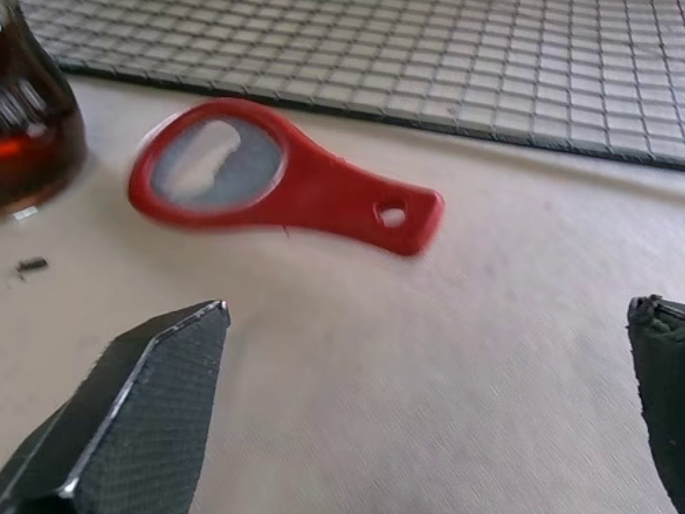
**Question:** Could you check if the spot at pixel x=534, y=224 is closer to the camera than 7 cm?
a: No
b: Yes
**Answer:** a

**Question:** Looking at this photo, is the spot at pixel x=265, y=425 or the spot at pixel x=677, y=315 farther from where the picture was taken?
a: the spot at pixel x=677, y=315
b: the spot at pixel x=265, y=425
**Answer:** b

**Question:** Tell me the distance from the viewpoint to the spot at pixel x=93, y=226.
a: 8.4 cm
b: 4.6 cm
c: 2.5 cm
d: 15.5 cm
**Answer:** d

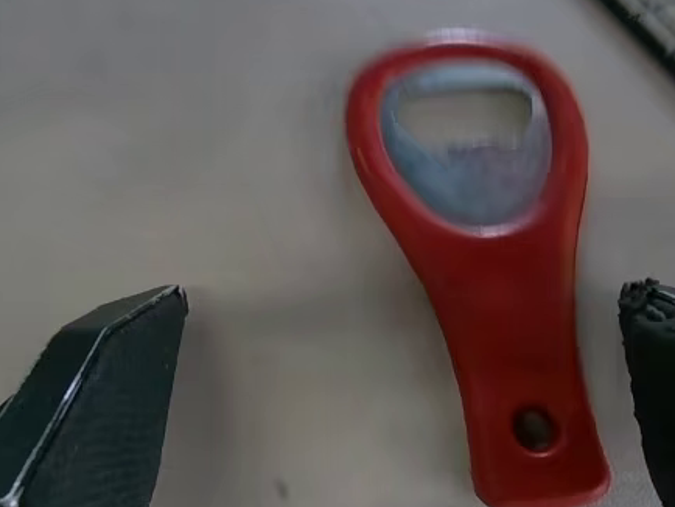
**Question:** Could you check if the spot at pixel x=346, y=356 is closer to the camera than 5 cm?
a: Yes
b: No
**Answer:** b

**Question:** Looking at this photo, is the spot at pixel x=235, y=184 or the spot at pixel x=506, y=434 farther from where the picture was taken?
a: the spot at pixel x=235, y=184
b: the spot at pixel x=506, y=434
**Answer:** a

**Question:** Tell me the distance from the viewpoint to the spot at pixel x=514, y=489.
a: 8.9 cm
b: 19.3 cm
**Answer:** a

